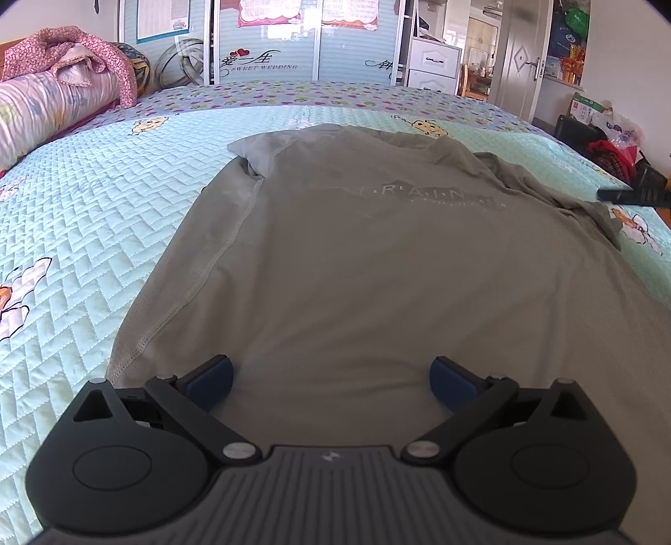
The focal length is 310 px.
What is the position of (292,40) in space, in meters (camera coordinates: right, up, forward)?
(-0.248, 1.613, 1.593)

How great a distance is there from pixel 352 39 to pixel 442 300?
7.224ft

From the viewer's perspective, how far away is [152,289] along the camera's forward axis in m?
0.16

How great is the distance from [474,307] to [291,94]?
847 mm

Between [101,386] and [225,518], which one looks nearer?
[225,518]

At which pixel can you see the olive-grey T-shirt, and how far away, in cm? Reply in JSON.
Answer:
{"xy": [335, 251], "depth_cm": 19.4}

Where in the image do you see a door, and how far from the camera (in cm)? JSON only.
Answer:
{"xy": [520, 58], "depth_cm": 177.7}

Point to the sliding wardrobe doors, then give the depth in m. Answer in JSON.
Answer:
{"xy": [268, 45], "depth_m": 1.598}

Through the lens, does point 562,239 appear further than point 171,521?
Yes

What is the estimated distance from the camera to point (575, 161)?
569 millimetres

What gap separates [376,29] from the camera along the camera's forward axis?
5.179 feet

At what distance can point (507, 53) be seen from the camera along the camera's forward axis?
6.485 ft

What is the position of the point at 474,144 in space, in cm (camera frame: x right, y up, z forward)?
(26.9, 26.0, 49.7)

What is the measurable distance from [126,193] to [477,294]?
344 millimetres

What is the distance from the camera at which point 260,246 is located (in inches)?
7.78

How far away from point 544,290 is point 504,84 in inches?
123.27

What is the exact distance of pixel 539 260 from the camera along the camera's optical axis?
212mm

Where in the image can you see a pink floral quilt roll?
(55, 100)

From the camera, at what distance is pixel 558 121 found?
117.3cm

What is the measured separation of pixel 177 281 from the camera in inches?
6.68

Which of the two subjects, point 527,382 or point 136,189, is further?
point 136,189
